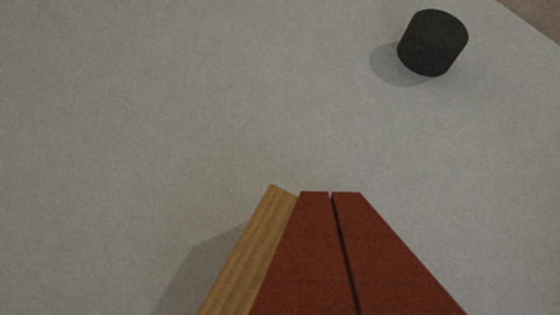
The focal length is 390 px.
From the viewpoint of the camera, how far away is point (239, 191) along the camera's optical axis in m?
0.161

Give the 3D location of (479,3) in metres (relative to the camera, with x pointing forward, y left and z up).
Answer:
(0.254, -0.129, 0.099)

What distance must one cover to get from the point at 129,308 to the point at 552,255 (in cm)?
17.0

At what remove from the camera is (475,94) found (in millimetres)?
210

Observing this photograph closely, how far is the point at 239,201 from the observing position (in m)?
0.159

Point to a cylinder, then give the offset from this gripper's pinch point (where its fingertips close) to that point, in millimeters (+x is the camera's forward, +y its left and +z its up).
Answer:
(431,42), offset (110, -65, 71)

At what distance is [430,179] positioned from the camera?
17.7 centimetres

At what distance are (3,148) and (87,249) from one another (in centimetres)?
5.7

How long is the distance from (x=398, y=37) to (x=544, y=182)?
10.7cm

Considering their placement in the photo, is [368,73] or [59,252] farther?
[368,73]

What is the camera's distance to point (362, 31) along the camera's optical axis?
0.224m

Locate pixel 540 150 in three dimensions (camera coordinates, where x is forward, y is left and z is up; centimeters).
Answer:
(19.6, -13.0, 0.4)

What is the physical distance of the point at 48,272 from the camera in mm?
135

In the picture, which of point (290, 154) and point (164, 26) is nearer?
point (290, 154)

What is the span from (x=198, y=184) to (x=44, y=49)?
0.102 meters

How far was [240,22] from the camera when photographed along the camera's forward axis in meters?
0.213

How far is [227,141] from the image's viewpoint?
17.3 cm
